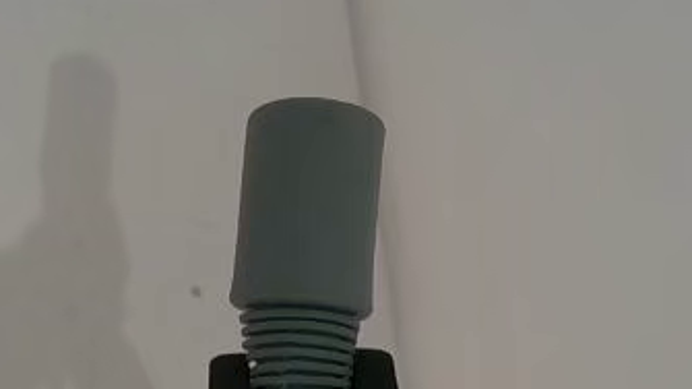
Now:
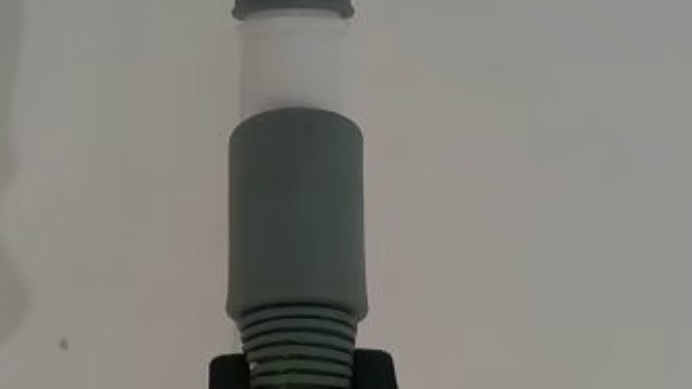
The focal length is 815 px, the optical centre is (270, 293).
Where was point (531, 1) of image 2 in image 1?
out of view
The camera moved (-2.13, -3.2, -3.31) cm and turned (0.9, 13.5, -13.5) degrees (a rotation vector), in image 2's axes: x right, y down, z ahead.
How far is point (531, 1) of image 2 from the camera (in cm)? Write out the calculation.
In image 1: out of view, so can't triangulate
Estimated depth ≈ 38.7 cm
